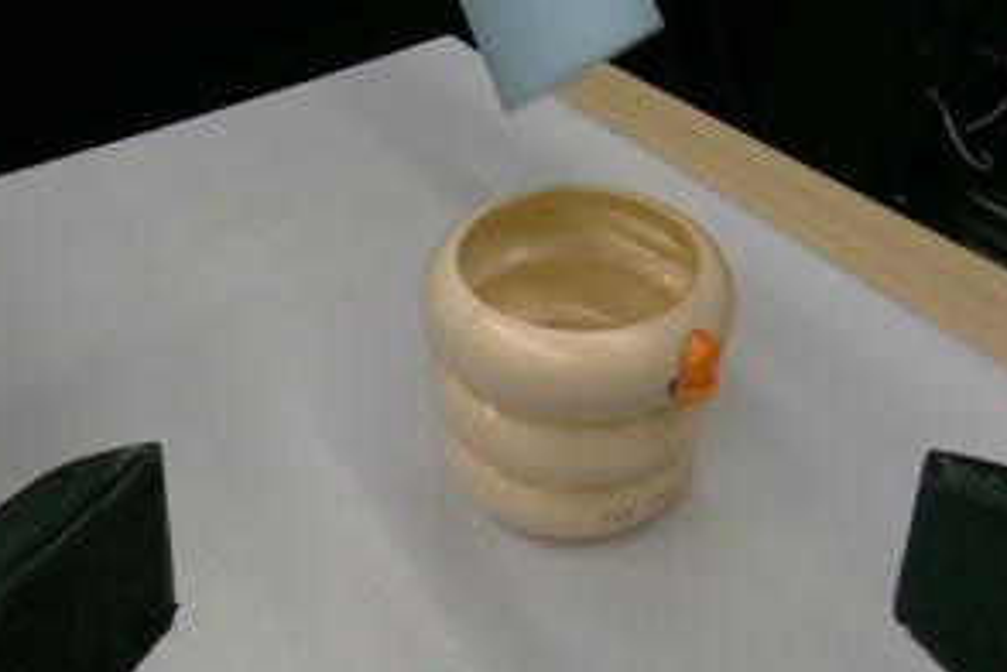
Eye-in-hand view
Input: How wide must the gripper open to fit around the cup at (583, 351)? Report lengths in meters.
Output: It measures about 0.088 meters.
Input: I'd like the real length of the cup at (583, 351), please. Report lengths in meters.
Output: It's 0.126 meters long.
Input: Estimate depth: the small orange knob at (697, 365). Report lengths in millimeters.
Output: The small orange knob at (697, 365) sits about 218 millimeters away.
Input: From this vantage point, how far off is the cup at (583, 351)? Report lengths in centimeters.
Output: That's 21.6 centimeters.
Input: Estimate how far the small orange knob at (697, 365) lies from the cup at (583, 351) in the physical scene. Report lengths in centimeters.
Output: It's about 3.4 centimeters.
